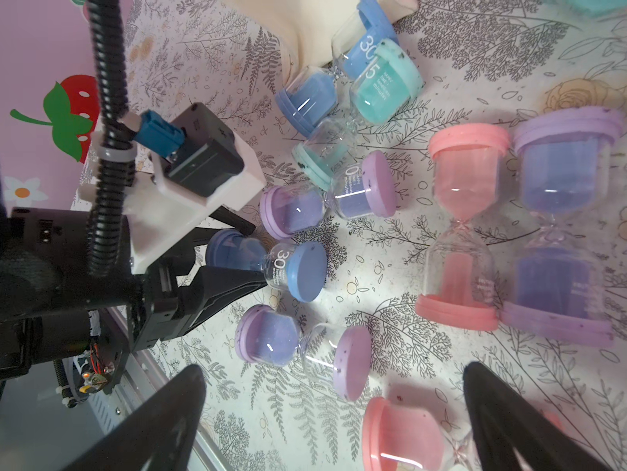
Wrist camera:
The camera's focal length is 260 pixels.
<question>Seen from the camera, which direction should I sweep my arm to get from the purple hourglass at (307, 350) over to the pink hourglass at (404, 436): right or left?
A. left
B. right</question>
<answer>B</answer>
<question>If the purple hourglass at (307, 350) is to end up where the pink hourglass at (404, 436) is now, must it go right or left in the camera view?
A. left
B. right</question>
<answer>B</answer>
